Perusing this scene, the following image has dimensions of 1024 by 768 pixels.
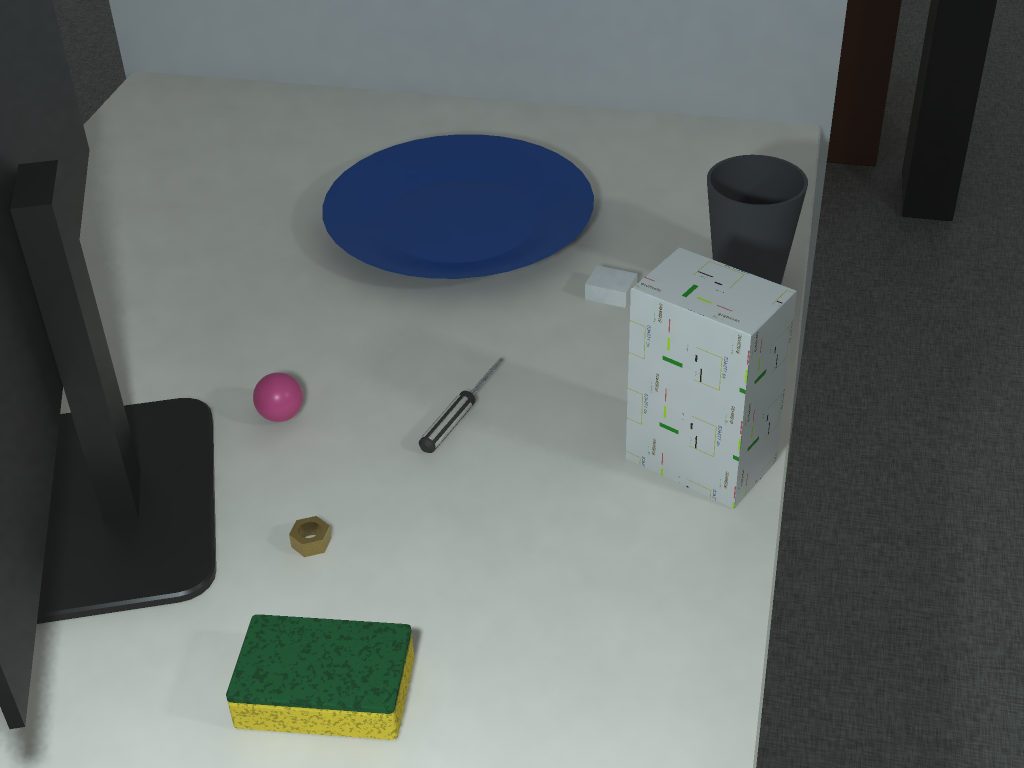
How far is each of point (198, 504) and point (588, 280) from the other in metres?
0.403

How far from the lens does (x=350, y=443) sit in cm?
110.0

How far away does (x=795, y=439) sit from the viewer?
79.60 inches

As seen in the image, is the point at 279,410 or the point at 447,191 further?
the point at 447,191

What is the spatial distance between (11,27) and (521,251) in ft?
1.656

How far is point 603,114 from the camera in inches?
59.22

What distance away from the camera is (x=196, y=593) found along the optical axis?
97.4 centimetres

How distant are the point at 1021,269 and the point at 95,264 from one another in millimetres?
1615

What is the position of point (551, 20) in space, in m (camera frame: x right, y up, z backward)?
(0.041, 0.382, -1.465)

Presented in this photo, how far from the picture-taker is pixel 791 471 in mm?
1970

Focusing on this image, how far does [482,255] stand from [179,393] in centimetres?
31.1

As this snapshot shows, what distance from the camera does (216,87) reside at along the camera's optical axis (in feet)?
5.182

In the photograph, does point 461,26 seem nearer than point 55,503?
No

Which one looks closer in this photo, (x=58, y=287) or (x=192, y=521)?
(x=58, y=287)

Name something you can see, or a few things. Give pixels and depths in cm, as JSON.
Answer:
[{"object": "nut", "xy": [309, 529], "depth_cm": 101.8}, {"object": "sponge", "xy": [322, 677], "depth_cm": 87.8}]

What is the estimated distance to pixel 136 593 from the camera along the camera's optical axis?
0.969 meters

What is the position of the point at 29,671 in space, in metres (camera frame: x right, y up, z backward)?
(-0.261, -0.155, -0.754)

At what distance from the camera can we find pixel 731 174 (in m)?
1.227
